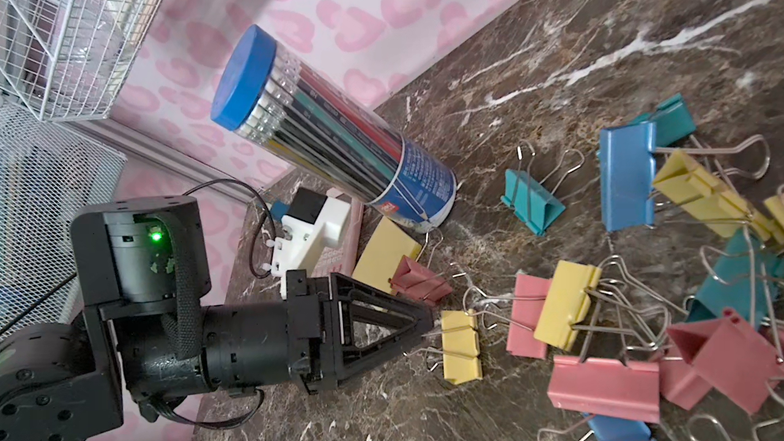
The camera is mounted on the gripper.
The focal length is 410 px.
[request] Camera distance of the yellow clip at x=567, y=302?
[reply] 25.7 centimeters.
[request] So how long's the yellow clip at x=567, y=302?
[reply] 5.0 centimeters.
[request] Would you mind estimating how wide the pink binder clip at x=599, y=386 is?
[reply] 2.8 centimeters.
